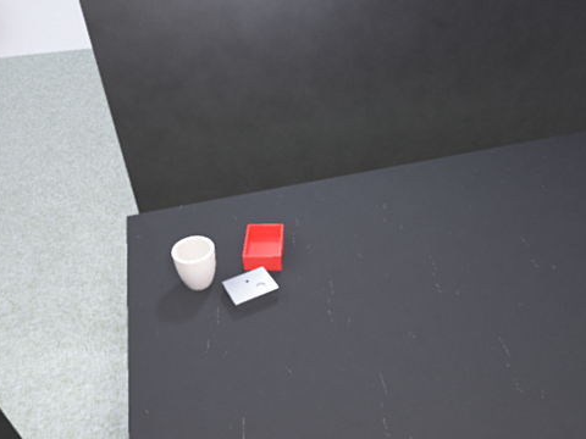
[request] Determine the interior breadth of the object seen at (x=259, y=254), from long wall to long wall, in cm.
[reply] 4.9 cm.
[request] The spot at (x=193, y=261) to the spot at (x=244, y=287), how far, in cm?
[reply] 7.5 cm.
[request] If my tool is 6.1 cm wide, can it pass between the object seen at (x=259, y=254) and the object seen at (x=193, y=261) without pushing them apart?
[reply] No.
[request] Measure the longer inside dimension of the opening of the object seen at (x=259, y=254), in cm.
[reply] 7.0 cm.
